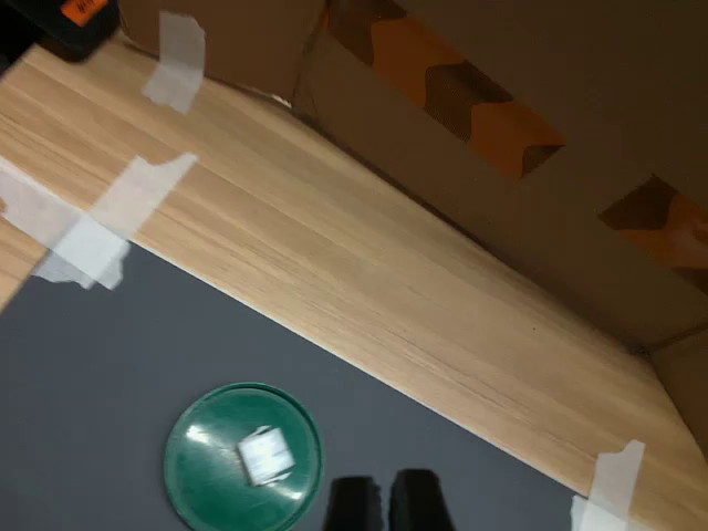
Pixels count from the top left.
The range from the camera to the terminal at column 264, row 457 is 0.387 m.
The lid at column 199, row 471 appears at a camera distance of 0.382 m.
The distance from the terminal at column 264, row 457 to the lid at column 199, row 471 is 0.037 m.
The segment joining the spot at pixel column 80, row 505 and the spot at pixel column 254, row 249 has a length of 0.182 m.
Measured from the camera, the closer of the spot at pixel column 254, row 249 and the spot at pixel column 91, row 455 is the spot at pixel column 91, row 455.
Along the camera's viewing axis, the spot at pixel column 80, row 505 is 0.365 m out.
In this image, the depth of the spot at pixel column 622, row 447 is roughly 0.466 m.
